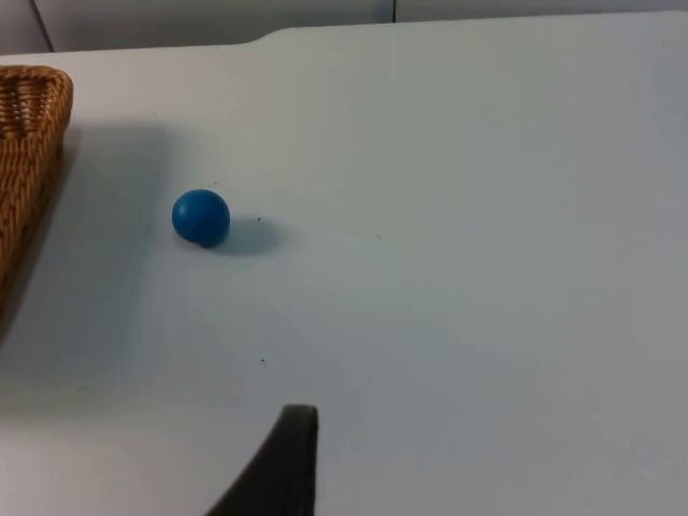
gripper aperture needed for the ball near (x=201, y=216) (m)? I'd say 0.044 metres.
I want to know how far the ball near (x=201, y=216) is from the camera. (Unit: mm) I'd estimate 489 millimetres.
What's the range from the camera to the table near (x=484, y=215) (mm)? Around 534 millimetres.
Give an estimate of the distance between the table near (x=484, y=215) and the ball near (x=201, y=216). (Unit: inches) Straight line: 8.9 inches.
